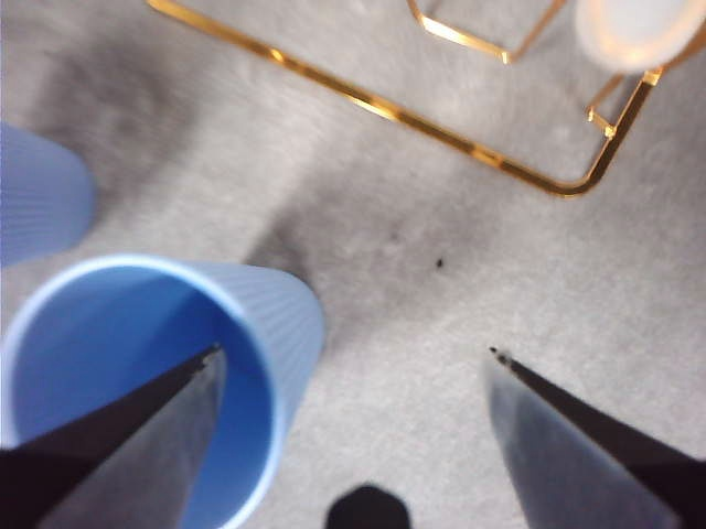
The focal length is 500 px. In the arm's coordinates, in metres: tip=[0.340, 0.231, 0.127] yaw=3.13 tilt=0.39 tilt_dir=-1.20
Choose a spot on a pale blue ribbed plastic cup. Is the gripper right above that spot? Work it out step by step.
Pale blue ribbed plastic cup: at (47, 187)
Going straight down, the gripper lands at: (397, 323)
Error right in the picture: about -0.146 m
Error up in the picture: about 0.058 m
Picture right, in the arm's axes = (cos(yaw), sin(yaw)) = (cos(3.13), sin(3.13)) = (-1.000, 0.012)
Picture up, in the arm's axes = (-sin(yaw), cos(yaw)) = (-0.012, -1.000)
Move = error right * picture right + error up * picture up = -0.146 * (-1.000, 0.012) + 0.058 * (-0.012, -1.000) = (0.145, -0.060) m
New position = tip + move = (0.340, 0.231) + (0.145, -0.060) = (0.485, 0.171) m
Distance to move = sqrt(0.145^2 + (-0.060)^2) = 0.157 m
Lined up (within 0.02 m)? 0.157 >= 0.02, so no
